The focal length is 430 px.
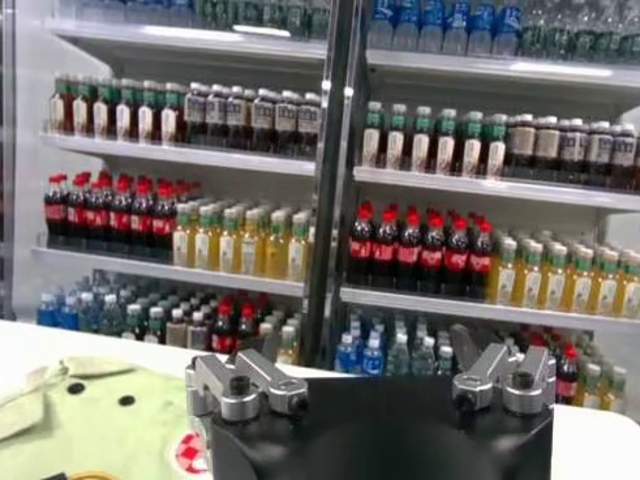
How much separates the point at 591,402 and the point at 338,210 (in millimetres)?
918

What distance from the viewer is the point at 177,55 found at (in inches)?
57.44

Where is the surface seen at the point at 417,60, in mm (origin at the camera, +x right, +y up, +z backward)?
(280, 511, -1198)

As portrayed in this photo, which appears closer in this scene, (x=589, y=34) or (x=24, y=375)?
(x=24, y=375)

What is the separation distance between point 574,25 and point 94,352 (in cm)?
142.1

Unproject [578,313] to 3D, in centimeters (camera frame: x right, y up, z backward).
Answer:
(74.5, -21.2, -116.8)

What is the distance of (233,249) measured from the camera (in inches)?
52.96

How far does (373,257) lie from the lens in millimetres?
1281

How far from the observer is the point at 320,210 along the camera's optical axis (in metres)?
1.174

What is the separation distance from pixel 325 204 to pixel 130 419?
2.793ft

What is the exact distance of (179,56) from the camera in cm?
147.8

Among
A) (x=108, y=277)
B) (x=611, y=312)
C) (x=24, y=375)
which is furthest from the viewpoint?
(x=108, y=277)

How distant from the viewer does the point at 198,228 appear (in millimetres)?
1365

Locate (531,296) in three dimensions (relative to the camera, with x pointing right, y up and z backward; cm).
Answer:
(61.8, -16.6, -119.8)

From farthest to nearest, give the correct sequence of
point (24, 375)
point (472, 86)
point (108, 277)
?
point (108, 277) > point (472, 86) > point (24, 375)

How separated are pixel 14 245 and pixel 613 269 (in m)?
1.801

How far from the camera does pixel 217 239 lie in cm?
135.8

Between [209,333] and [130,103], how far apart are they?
0.755 meters

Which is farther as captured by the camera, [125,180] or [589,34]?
[125,180]

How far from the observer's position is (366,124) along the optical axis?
128.3 cm

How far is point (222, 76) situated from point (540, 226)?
1278 mm

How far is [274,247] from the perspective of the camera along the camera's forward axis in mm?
1334
